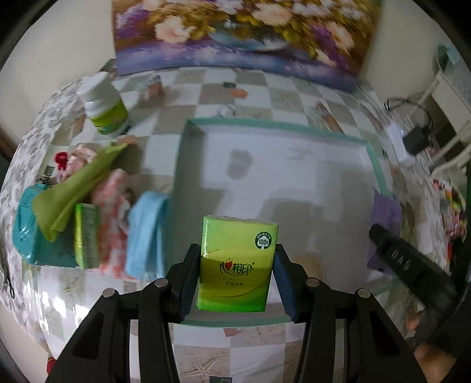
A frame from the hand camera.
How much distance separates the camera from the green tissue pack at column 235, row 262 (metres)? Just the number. 0.105
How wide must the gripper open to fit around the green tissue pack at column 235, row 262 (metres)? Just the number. 0.044
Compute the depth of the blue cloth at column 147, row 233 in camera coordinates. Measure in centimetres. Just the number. 13.3
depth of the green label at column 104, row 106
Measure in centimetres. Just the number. 17.2
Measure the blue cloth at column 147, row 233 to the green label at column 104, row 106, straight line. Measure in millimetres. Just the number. 191
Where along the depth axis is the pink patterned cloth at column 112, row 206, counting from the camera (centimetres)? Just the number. 15.7
